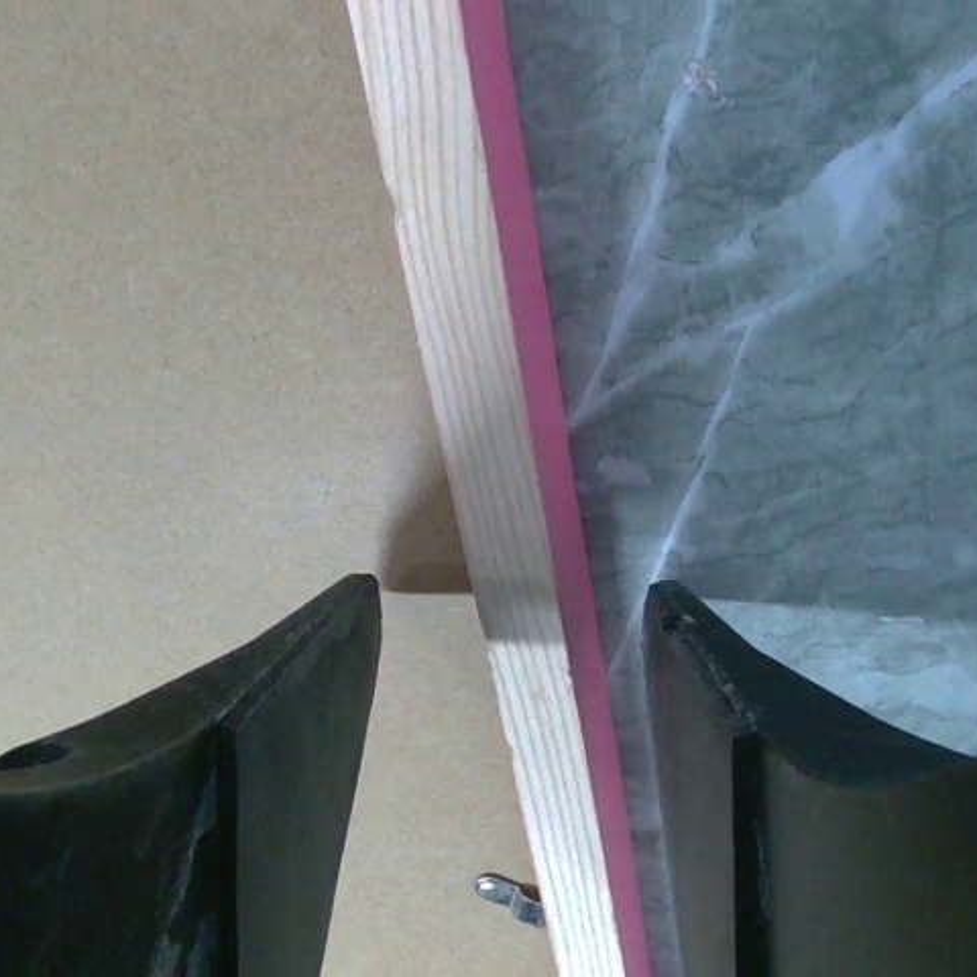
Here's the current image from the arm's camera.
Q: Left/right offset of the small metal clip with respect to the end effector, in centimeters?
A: 0.2 centimetres left
